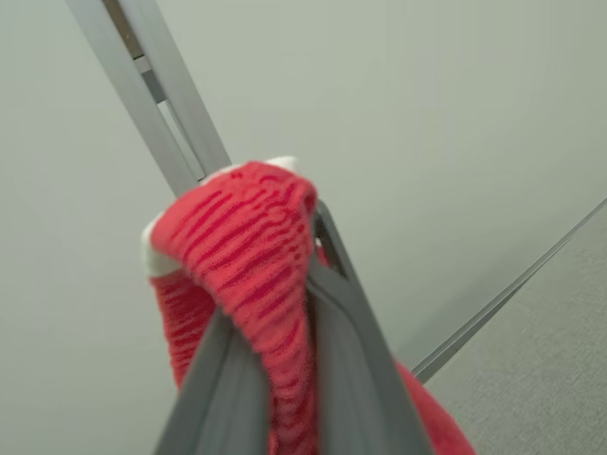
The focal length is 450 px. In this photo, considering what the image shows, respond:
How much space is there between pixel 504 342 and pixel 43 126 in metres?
0.544

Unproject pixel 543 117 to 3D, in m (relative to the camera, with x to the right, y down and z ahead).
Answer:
(0.422, -0.193, 0.781)

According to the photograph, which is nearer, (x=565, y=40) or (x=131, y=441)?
(x=131, y=441)

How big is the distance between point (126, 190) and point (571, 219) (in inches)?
33.05

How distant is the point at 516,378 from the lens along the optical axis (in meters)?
0.464

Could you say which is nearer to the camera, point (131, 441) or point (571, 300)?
point (571, 300)

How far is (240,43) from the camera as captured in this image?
50.4 cm

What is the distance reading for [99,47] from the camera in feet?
1.436

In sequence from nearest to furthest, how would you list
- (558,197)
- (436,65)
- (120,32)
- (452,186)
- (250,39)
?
(120,32) < (250,39) < (436,65) < (452,186) < (558,197)

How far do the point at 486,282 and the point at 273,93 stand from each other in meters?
0.547

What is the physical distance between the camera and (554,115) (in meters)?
0.792

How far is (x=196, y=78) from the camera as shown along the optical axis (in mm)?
493

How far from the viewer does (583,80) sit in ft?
2.634

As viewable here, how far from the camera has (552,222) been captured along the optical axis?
0.880m

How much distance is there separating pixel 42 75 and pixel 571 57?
2.708 feet

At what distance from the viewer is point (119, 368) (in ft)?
1.834

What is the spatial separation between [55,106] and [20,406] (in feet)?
1.160

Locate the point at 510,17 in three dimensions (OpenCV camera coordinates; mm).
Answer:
(326, -329, 680)

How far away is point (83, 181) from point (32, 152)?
5.8 cm

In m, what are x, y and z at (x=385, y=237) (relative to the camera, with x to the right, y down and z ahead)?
(0.126, 0.013, 0.696)

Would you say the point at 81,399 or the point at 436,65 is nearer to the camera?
the point at 81,399

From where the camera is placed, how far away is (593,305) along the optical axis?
1.663ft

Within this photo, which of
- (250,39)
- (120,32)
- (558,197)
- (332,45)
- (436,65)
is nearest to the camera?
(120,32)
